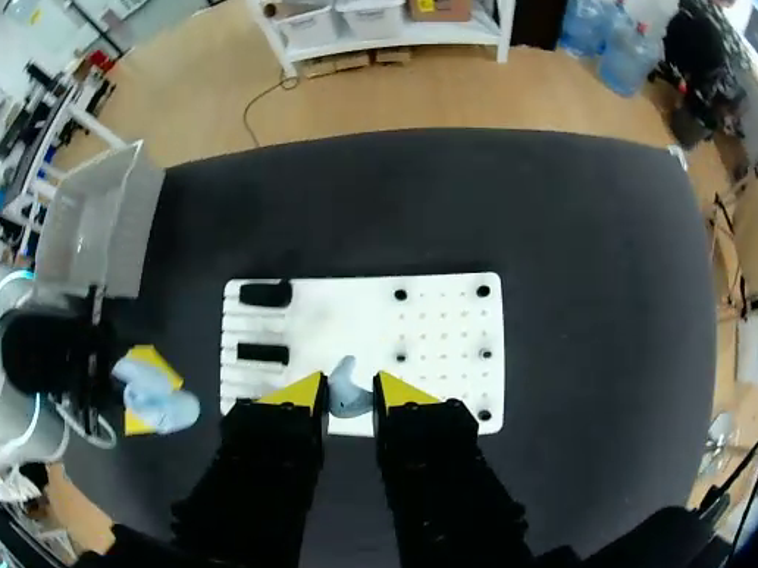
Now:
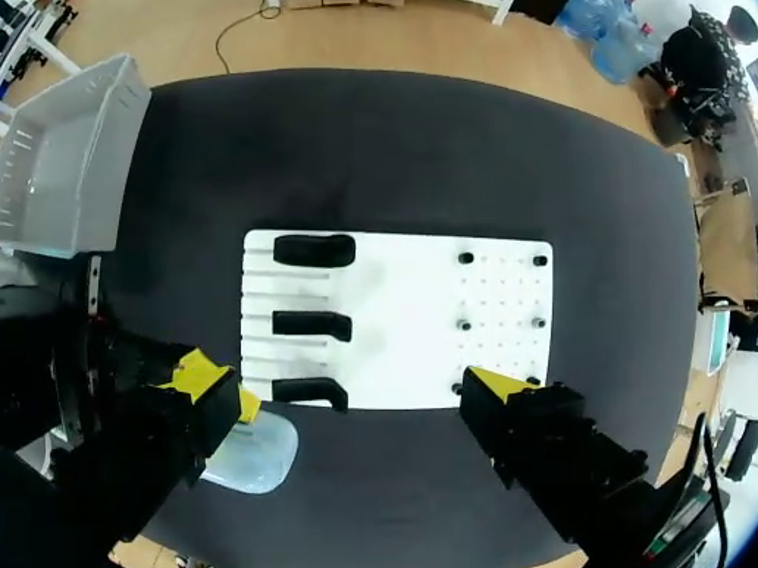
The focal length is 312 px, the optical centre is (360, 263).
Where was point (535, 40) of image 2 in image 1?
[542, 70]
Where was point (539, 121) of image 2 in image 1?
[485, 151]
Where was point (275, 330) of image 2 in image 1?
[238, 358]
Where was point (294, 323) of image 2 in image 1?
[254, 353]
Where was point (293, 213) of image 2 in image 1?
[262, 265]
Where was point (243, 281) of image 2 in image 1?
[223, 320]
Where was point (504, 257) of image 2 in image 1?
[444, 291]
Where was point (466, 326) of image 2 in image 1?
[403, 358]
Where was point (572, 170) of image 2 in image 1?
[524, 194]
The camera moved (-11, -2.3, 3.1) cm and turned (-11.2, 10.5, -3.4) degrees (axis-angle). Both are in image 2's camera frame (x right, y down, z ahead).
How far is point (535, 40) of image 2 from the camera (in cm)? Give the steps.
In image 1: (542, 70)
Lens distortion: too large to triangulate
Depth ≈ 110.8 cm
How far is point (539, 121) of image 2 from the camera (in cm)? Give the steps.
In image 1: (485, 151)
Lens distortion: too large to triangulate
Depth ≈ 28.8 cm
